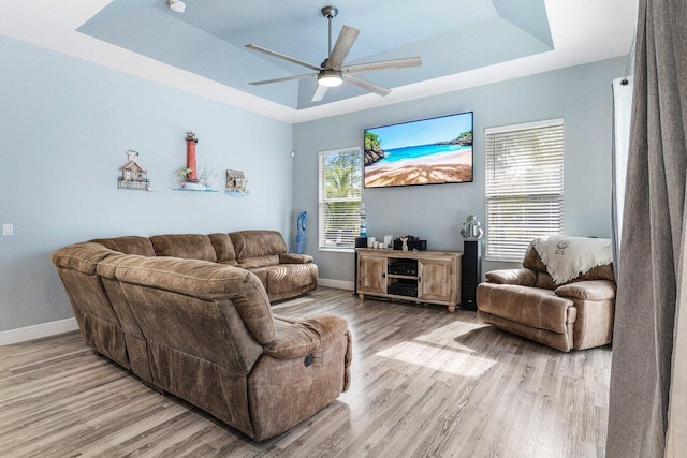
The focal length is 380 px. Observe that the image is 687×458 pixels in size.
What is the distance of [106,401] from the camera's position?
2.50 m

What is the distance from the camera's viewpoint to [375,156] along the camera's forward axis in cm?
593

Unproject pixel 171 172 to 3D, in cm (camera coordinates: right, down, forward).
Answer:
(-235, -78, 513)

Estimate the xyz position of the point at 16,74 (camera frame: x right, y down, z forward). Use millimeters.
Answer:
(-3271, -1547, 3760)

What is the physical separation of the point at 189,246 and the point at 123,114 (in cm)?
180

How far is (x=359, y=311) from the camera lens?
4887mm

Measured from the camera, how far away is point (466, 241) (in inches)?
190

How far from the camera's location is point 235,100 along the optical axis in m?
5.66

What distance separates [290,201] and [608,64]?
5.04 m

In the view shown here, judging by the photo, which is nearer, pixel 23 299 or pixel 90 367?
pixel 90 367

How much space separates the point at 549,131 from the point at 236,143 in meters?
4.45

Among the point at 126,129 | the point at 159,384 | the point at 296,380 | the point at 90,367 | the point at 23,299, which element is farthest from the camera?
the point at 126,129

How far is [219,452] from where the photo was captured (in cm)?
195

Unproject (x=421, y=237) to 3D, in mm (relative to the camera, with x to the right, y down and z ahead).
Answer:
(1150, 127, 5555)

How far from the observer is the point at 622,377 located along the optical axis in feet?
3.41

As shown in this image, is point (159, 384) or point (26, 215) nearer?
point (159, 384)

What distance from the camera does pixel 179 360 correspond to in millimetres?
2289

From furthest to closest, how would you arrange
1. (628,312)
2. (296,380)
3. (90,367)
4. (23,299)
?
(23,299), (90,367), (296,380), (628,312)

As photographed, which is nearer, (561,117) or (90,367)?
(90,367)

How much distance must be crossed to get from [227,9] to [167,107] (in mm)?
1653

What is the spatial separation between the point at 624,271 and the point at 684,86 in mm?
486

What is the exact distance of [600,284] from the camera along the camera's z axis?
3.48 meters

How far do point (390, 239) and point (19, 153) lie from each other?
4471mm
